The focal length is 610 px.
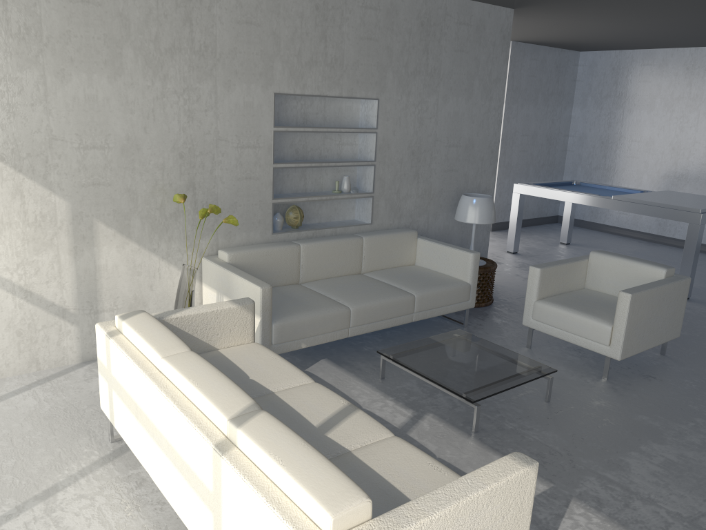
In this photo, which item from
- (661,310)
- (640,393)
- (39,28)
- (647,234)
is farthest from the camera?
(647,234)

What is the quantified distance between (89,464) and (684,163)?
7.77 meters

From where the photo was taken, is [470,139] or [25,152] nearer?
[25,152]

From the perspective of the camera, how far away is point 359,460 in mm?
2219

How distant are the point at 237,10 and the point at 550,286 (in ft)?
9.19

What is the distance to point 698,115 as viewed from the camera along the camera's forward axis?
7643 mm

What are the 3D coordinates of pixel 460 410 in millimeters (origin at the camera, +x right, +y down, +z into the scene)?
(604, 813, 3423)

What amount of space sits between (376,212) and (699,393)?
2594mm

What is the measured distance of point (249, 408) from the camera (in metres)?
2.00

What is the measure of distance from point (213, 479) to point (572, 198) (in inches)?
218

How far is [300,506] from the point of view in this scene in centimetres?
162

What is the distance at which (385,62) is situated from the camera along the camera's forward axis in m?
4.68

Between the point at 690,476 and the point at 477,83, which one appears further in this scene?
the point at 477,83

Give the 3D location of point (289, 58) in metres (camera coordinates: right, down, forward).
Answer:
(-0.43, -1.41, 4.18)

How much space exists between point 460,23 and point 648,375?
3093 millimetres

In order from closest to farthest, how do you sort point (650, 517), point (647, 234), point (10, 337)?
point (650, 517) → point (10, 337) → point (647, 234)

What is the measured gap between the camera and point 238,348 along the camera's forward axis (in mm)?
3170

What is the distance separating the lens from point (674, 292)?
4.06 m

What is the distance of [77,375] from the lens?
362cm

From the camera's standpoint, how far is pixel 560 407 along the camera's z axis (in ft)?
11.5

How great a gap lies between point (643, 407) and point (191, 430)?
2730mm

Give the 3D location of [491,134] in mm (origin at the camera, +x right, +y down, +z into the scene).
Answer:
(1275, -1192, 5610)
